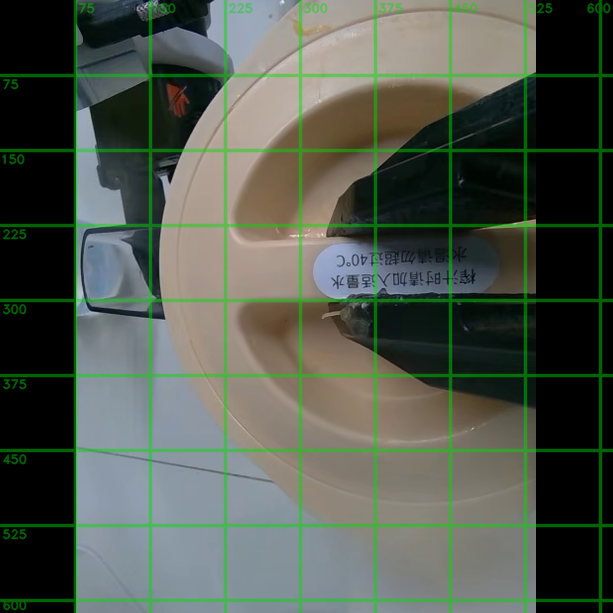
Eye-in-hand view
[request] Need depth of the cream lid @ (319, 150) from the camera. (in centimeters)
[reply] 10.8
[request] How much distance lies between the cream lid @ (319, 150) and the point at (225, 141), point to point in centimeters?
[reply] 2.6
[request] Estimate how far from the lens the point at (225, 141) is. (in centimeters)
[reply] 10.7
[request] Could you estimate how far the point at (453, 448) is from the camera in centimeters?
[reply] 8.8
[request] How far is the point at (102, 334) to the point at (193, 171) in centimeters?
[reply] 26.9
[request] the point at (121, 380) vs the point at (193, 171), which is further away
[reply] point at (121, 380)
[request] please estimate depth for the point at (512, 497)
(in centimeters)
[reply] 8.5
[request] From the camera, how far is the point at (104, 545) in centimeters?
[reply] 33.9
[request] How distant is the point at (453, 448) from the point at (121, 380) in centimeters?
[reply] 30.6
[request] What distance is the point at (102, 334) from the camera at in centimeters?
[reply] 33.1
